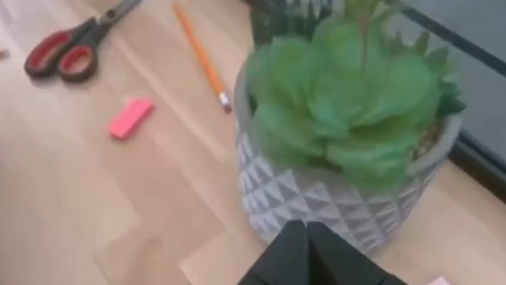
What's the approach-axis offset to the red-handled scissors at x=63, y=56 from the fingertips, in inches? 13.2 inches
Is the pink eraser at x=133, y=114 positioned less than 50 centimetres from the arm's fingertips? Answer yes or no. Yes
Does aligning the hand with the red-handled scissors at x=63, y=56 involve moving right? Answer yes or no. No
